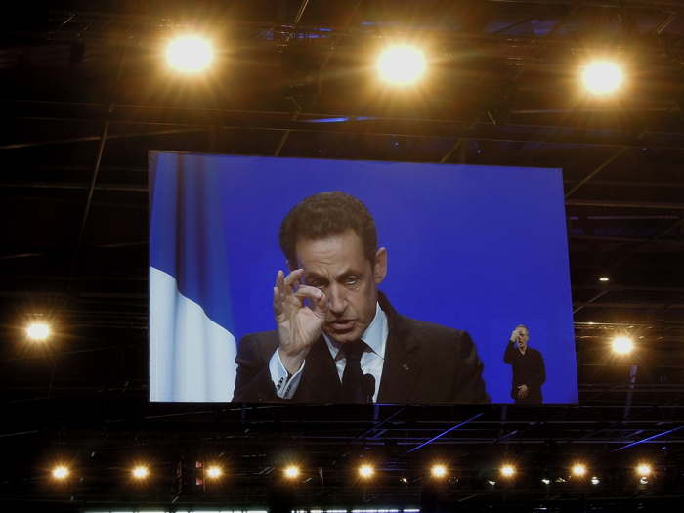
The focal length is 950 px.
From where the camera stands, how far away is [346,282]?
8367 mm

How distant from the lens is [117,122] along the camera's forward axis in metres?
9.38

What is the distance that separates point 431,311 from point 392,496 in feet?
76.5

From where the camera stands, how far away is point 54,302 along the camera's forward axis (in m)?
13.8

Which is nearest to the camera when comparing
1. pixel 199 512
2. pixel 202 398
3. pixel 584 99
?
pixel 202 398

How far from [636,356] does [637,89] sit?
29.1 feet

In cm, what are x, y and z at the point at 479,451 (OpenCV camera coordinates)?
(360, 512, 2483)

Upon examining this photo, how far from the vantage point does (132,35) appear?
832 centimetres

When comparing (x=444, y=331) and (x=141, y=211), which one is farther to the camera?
(x=141, y=211)

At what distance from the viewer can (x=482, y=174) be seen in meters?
9.12

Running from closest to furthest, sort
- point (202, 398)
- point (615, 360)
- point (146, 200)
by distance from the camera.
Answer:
1. point (202, 398)
2. point (146, 200)
3. point (615, 360)

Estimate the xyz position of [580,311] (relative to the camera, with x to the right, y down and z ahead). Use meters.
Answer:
(3.93, 0.90, 15.57)

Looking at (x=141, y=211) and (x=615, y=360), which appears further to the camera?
(x=615, y=360)

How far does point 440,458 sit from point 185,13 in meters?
18.8

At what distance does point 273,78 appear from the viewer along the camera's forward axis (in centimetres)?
904

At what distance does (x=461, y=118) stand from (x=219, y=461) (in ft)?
55.7

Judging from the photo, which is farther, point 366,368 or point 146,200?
point 146,200

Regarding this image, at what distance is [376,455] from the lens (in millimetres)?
24500

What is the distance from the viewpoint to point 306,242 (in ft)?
27.8

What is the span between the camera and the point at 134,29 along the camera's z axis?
8320mm

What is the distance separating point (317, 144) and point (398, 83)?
2025mm

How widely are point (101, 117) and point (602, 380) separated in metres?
12.5

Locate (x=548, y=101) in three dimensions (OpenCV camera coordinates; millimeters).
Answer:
(2145, -1613, 9828)
